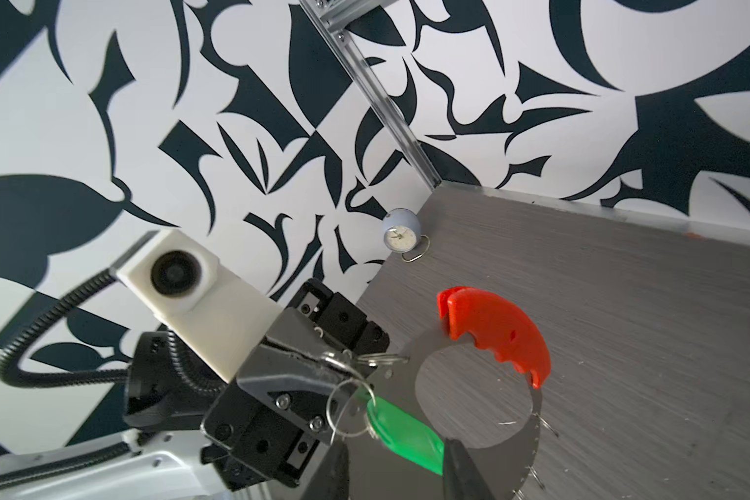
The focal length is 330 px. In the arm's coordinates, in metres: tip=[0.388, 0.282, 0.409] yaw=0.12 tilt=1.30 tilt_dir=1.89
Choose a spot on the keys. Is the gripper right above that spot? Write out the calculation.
Keys: pixel (408, 435)
Going straight down, the gripper lands at: (439, 476)
Offset right in the picture ~ -0.008 m
Offset up in the picture ~ 0.012 m
Picture right, in the arm's axes = (cos(yaw), sin(yaw)) = (cos(0.12), sin(0.12)) = (0.993, 0.120)
Picture up, in the arm's axes = (-sin(yaw), cos(yaw)) = (-0.120, 0.993)
Move = offset right * picture right + offset up * picture up = -0.008 * (0.993, 0.120) + 0.012 * (-0.120, 0.993) = (-0.009, 0.011) m
Target = tip + move = (0.388, 0.282) + (-0.009, 0.011) = (0.379, 0.293) m
Length of the move = sqrt((-0.009)**2 + 0.011**2) = 0.014 m
Lined up (within 0.02 m)? 0.014 < 0.02, so yes
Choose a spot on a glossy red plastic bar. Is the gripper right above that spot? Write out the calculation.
Glossy red plastic bar: pixel (494, 333)
Going straight down, the gripper lands at: (439, 476)
Offset right in the picture ~ 0.020 m
Offset up in the picture ~ 0.061 m
Picture right, in the arm's axes = (cos(yaw), sin(yaw)) = (cos(0.12), sin(0.12)) = (0.993, 0.120)
Picture up, in the arm's axes = (-sin(yaw), cos(yaw)) = (-0.120, 0.993)
Move = offset right * picture right + offset up * picture up = 0.020 * (0.993, 0.120) + 0.061 * (-0.120, 0.993) = (0.013, 0.063) m
Target = tip + move = (0.388, 0.282) + (0.013, 0.063) = (0.401, 0.345) m
Length of the move = sqrt(0.013**2 + 0.063**2) = 0.064 m
Lined up (within 0.02 m)? 0.064 >= 0.02, so no
